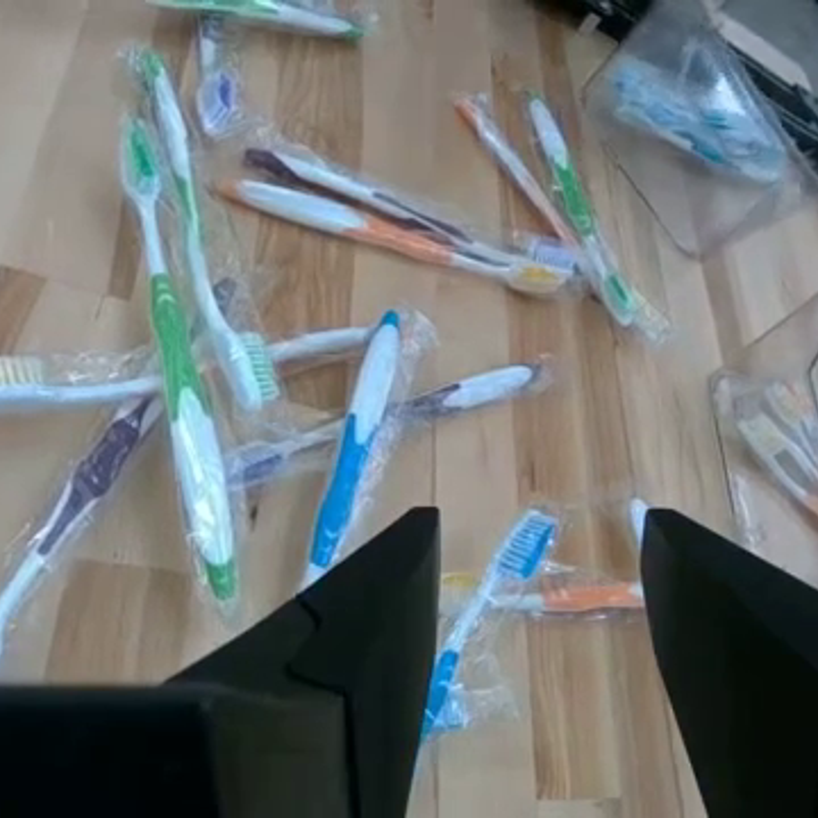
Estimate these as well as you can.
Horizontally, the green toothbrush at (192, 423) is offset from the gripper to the left.
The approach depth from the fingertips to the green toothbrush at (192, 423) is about 5 inches.
